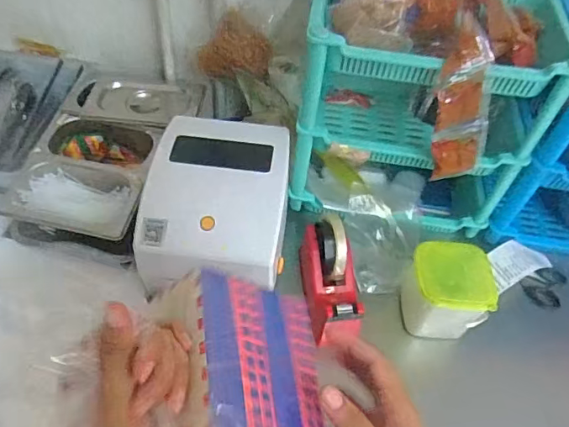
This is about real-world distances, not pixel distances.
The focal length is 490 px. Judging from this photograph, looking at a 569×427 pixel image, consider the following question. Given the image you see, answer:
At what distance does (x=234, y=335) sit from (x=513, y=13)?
522mm

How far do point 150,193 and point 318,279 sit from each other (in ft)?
0.81

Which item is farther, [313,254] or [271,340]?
[313,254]

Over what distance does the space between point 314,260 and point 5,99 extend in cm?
56.5

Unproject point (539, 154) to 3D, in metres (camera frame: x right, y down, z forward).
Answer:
(0.316, -0.073, 0.623)

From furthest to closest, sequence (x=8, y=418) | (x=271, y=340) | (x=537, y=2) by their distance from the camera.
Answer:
(x=537, y=2) > (x=8, y=418) > (x=271, y=340)

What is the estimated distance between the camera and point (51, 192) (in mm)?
678

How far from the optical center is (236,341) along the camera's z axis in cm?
32.6

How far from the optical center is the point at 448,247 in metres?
0.63

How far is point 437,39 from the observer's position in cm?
61.2

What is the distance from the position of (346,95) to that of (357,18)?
6.81 inches

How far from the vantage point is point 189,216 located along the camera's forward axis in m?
0.58

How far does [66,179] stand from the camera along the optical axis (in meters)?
0.69

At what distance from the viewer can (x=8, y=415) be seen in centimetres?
54.8

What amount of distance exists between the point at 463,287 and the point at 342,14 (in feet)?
1.17

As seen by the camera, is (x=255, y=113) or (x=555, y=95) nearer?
(x=555, y=95)

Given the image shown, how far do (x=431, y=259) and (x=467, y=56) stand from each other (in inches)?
9.41

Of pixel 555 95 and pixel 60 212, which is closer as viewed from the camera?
pixel 555 95

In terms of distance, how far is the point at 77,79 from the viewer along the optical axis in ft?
2.69

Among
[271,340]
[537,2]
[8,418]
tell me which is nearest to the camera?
[271,340]

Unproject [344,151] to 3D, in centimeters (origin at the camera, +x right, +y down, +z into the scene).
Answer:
(7.9, -8.1, 65.5)

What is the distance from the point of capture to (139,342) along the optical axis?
27.2 cm

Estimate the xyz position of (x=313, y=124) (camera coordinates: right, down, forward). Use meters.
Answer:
(0.037, -0.113, 0.633)
